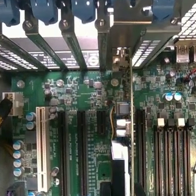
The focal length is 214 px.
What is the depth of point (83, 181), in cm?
22.6
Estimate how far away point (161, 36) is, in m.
0.128
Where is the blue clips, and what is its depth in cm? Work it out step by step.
Location: (44, 0)
Edges: (31, 5), (55, 1)
Span in the image = sqrt((55 - 31)**2 + (5 - 1)**2) = 24 px
Physical span ~ 1.2 cm
Distance = focal length * physical span / span in the image = 214 * 1.2 / 24 = 10.7 cm
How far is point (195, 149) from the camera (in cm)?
22.9
